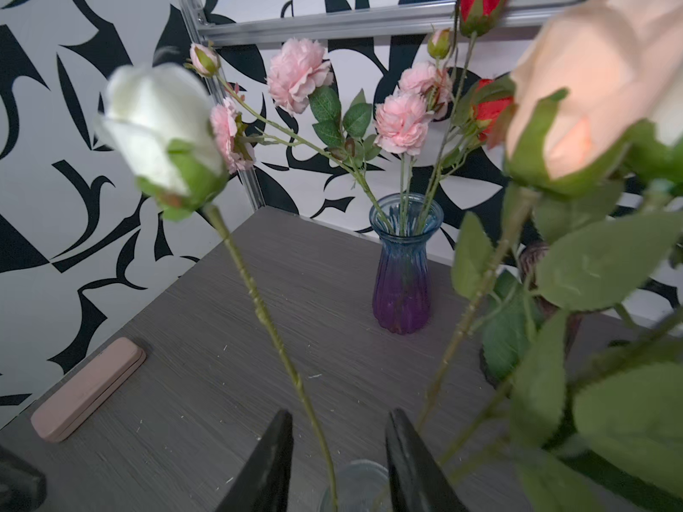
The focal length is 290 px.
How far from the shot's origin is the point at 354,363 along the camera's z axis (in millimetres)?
489

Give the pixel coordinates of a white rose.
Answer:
[158, 128]

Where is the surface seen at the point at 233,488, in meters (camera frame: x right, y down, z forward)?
(-0.023, 0.047, 0.062)

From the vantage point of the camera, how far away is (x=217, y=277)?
2.228ft

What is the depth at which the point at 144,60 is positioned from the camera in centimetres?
58.6

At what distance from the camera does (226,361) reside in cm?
52.3

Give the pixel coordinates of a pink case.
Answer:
[87,389]

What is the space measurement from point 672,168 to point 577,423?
0.09 m

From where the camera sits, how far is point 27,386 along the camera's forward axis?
568 mm

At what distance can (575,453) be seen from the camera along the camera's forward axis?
10.1 cm

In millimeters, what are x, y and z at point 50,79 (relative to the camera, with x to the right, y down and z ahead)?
(-483, -276, 484)

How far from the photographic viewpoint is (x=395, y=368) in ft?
1.55

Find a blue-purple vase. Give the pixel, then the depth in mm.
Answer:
[402, 274], 419 mm

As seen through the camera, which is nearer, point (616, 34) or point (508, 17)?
point (616, 34)

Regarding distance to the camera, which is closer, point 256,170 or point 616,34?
point 616,34

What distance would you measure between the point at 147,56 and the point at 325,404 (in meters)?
0.71

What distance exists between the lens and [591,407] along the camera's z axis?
0.10m

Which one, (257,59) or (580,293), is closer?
(580,293)

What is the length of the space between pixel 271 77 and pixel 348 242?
43.7 cm

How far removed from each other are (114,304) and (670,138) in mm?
857
